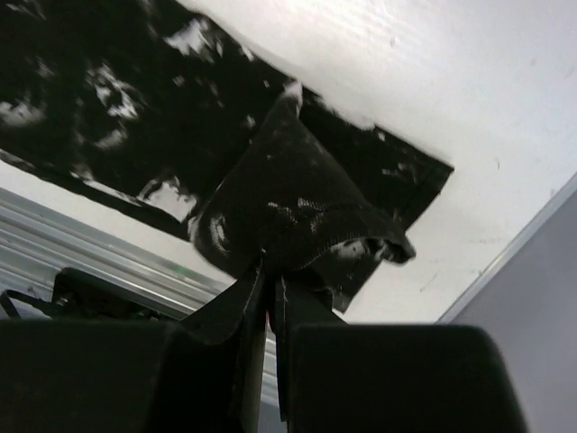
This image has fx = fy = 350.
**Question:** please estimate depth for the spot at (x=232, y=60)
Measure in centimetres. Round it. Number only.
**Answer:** 23

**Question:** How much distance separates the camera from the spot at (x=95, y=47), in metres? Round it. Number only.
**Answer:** 0.23

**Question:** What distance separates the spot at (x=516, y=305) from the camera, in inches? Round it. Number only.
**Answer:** 12

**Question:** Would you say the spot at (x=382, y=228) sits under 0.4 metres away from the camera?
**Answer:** Yes

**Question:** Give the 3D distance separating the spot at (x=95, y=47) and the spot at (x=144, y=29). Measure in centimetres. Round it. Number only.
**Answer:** 4

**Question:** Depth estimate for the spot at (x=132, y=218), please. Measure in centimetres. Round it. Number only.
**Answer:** 29

